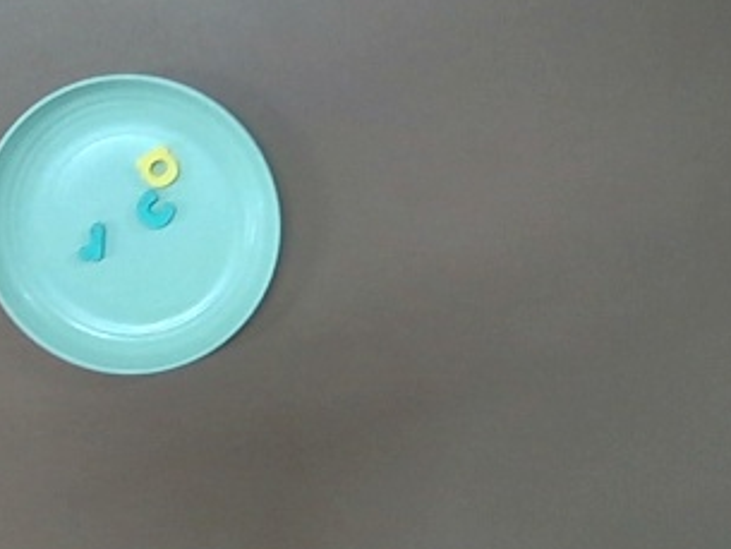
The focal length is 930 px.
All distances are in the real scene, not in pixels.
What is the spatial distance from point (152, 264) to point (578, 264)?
293mm

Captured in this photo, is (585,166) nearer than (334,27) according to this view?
No

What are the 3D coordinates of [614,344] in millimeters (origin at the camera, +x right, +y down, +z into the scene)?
(171, 48, 681)

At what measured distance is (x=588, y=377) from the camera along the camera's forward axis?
68.3 centimetres

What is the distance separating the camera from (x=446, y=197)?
2.111 feet

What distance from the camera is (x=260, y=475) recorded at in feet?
2.175

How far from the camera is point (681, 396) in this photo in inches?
27.41

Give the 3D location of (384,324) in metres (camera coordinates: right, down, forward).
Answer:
(0.011, 0.034, 0.654)

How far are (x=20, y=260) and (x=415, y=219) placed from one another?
267 mm

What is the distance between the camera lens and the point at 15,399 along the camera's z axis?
62.6 cm

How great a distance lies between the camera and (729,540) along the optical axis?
725 millimetres

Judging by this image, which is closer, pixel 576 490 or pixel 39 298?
pixel 39 298

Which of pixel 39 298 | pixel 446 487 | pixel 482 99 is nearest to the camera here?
pixel 39 298

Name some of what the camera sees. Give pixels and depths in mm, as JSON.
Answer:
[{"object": "green plate", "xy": [58, 324], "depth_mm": 599}]

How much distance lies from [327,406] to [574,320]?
0.597ft

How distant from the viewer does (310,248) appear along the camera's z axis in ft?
2.088

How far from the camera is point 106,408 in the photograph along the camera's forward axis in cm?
63.7

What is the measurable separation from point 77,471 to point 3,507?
61mm
